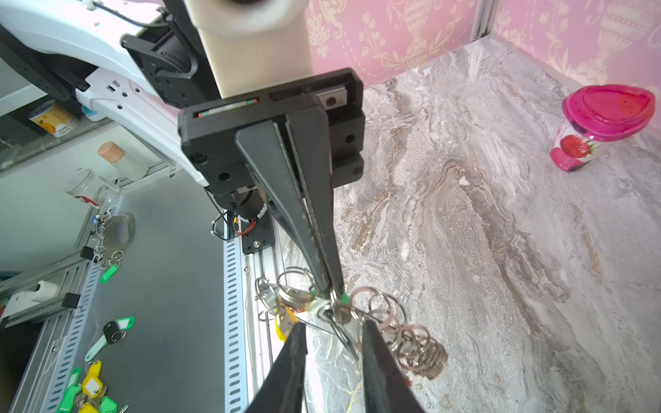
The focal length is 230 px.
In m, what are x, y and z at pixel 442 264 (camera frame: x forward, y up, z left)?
(0.389, -0.100, -0.184)

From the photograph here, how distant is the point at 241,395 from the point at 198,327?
0.148 metres

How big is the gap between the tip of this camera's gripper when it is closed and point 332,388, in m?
0.324

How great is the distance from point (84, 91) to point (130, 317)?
0.416 metres

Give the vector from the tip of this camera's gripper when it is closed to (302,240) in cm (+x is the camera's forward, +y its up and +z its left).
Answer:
(0.6, 3.4, 1.2)

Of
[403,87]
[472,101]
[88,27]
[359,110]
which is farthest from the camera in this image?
[403,87]

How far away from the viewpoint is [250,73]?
0.115m

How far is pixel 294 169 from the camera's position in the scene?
0.371ft

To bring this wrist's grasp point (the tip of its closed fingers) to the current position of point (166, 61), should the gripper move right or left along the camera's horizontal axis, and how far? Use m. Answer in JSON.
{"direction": "left", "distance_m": 0.141}

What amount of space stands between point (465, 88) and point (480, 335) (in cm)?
51.8

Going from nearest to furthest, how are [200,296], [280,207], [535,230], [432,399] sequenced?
[280,207]
[432,399]
[535,230]
[200,296]

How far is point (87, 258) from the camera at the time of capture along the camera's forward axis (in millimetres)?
596

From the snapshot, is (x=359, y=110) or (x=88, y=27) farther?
(x=88, y=27)

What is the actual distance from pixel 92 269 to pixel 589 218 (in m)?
1.040

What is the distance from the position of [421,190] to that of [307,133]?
15.91 inches

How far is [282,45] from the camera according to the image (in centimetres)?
10.9

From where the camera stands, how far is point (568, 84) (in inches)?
20.15

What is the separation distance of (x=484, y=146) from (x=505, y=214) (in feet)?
0.498

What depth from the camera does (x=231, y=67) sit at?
10.9cm

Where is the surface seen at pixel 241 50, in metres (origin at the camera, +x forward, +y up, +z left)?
(0.104, 0.063, 0.041)

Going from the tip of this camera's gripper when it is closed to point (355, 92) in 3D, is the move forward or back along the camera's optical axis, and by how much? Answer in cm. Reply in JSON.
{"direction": "forward", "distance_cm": 4.2}

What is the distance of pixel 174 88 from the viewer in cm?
20.6

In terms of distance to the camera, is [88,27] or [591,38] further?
[591,38]

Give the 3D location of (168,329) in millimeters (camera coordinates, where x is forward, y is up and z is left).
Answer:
(451, -235, 318)

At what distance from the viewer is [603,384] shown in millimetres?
278

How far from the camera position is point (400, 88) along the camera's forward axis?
0.638m

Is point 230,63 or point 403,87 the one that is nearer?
point 230,63
